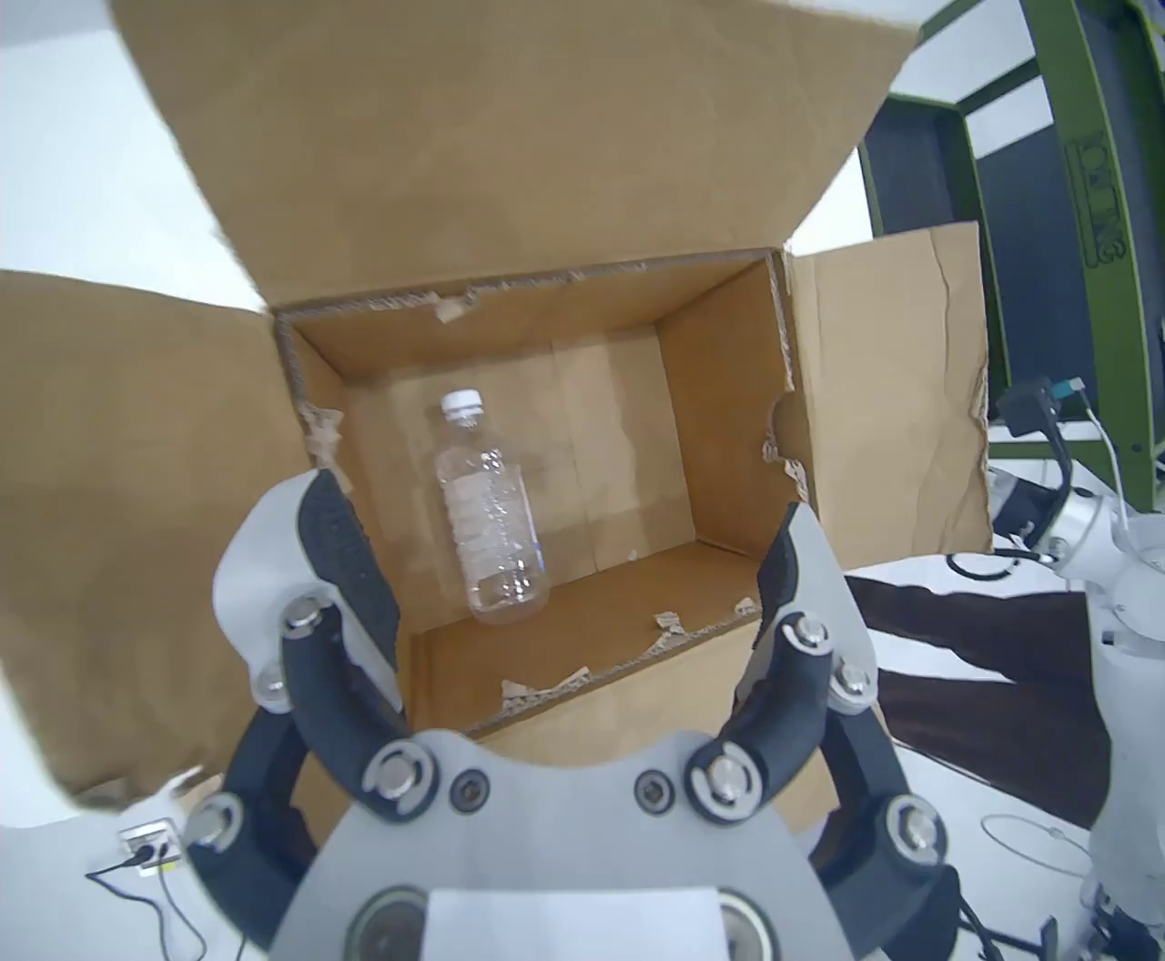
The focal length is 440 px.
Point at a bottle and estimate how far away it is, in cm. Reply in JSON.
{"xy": [487, 505], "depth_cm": 33.2}
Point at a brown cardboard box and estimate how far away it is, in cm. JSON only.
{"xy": [455, 161], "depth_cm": 16.0}
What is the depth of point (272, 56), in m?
0.11
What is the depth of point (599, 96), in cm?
15.5
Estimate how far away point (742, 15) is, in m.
0.14
